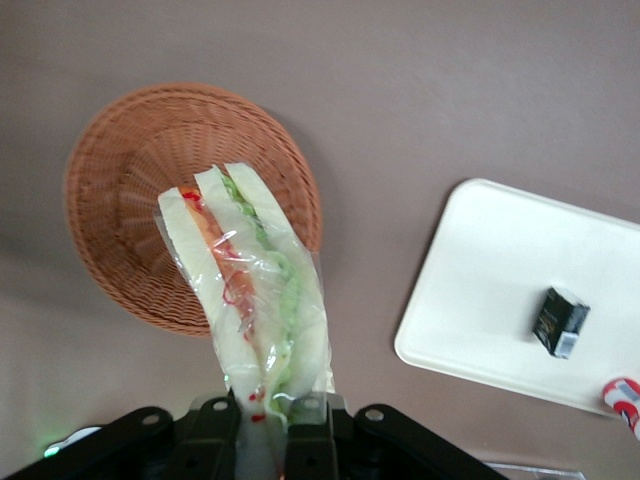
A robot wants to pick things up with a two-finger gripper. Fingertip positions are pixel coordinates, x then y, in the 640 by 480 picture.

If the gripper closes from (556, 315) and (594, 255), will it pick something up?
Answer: No

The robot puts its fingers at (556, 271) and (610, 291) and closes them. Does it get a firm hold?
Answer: No

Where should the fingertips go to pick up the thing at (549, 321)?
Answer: [[543, 348], [575, 291]]

